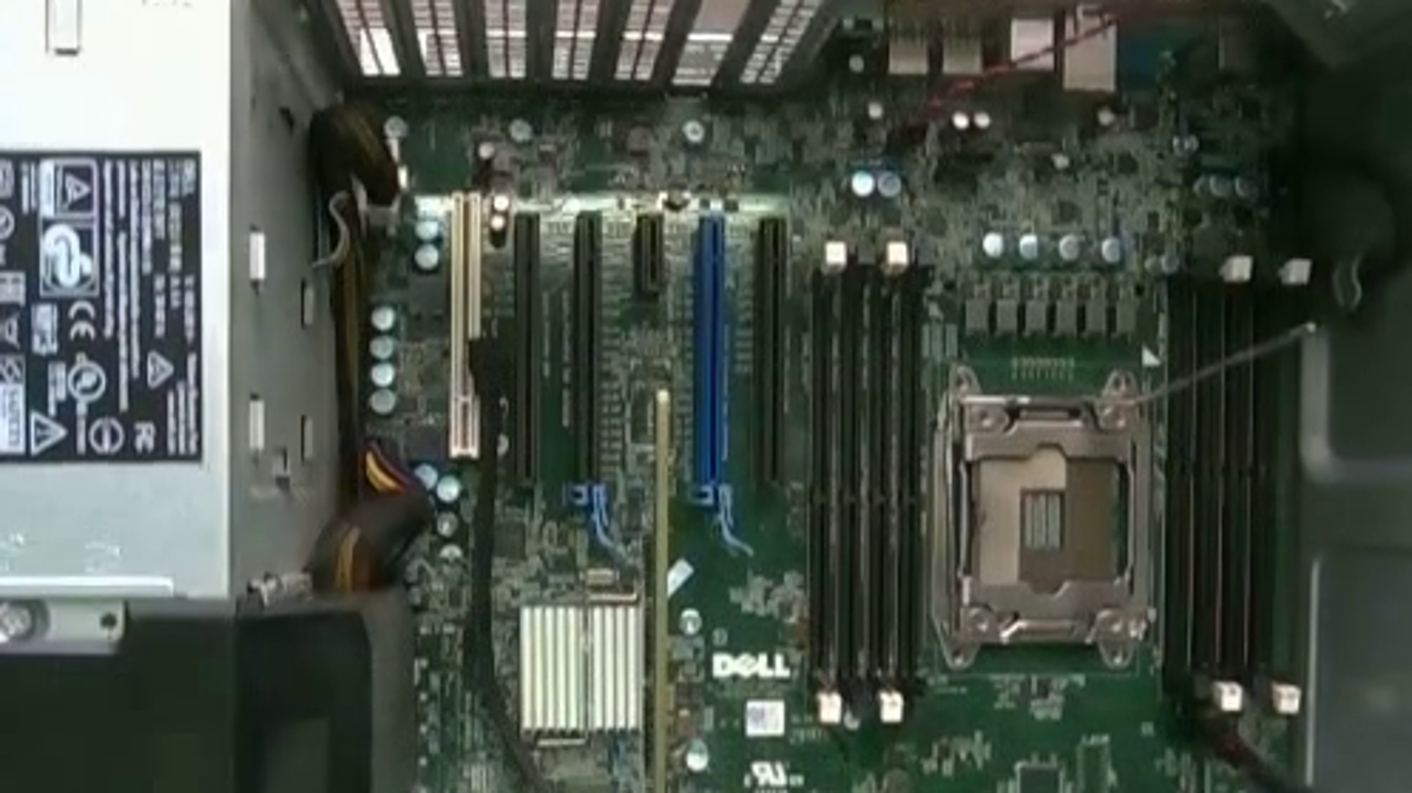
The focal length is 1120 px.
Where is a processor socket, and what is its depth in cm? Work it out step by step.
Location: (1038, 476)
Edge pixels: (1042, 396), (1042, 640)
Apparent size = 640 - 396 = 244 px
Physical size ≈ 8.4 cm
Distance from the camera = focal length × physical size / apparent size = 1120 × 8.4 / 244 = 38.6 cm
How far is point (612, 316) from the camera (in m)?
0.380
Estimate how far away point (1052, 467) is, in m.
0.382
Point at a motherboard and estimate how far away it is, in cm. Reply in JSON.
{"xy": [981, 532], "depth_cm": 38.2}
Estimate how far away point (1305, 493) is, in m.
0.385
